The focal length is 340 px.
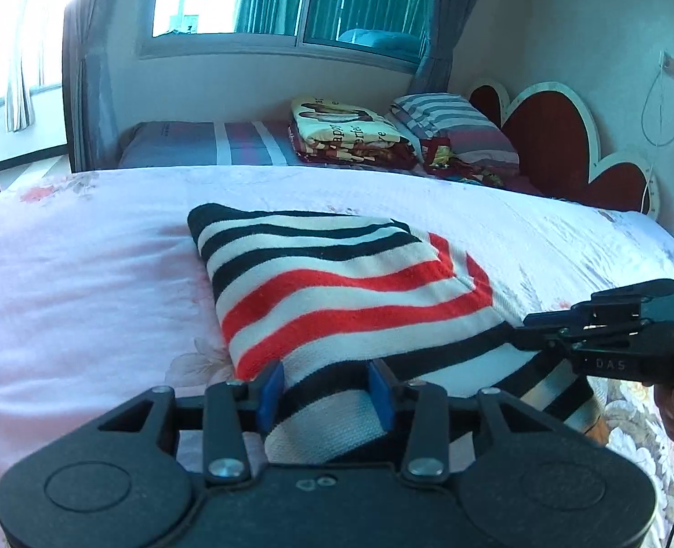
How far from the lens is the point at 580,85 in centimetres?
116.1

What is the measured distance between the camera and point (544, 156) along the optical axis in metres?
1.435

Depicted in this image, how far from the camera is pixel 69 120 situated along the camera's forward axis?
1.097 m

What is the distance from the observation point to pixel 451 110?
4.844 ft

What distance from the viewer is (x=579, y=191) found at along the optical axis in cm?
127.7

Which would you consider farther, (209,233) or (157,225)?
(157,225)

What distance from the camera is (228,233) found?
0.770ft

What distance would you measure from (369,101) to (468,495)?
6.506ft

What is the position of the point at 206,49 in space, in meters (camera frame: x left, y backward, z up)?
(0.631, -1.297, 1.118)

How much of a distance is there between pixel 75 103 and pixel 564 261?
182.6 centimetres

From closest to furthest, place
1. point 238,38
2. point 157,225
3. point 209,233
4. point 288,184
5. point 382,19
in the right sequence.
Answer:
1. point 209,233
2. point 157,225
3. point 288,184
4. point 238,38
5. point 382,19

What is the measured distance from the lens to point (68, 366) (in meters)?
0.161

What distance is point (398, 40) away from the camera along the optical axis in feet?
5.573

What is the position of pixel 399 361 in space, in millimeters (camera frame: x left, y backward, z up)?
(-30, -157, -42)

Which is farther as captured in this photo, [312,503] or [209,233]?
[209,233]

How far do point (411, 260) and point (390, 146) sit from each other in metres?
1.137

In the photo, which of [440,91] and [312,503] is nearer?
[312,503]

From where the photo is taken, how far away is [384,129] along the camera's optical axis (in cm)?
127.6

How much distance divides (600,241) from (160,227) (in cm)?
78.8

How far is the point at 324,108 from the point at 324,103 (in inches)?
4.33

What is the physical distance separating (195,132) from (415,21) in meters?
1.495

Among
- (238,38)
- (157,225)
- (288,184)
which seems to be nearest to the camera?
(157,225)

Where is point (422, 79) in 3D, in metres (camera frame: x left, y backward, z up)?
(-0.512, -1.708, 1.154)
